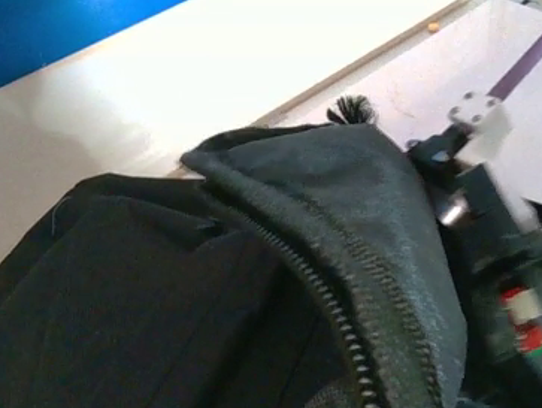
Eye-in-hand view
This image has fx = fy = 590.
<question>which one is more distant the spot at (93, 319) or the spot at (366, 73)</question>
<answer>That's the spot at (366, 73).</answer>
<question>which one is more distant the spot at (11, 262) or the spot at (288, 356)</question>
<answer>That's the spot at (11, 262).</answer>
<question>which one is more distant the spot at (448, 165) or the spot at (151, 54)</question>
<answer>That's the spot at (151, 54).</answer>
<question>Range to the spot at (493, 314)?</question>
<answer>About 151 millimetres from the camera.</answer>
<question>Using depth, how far is the spot at (151, 54) from the spot at (366, 73)?</question>
<answer>Roughly 233 millimetres.</answer>
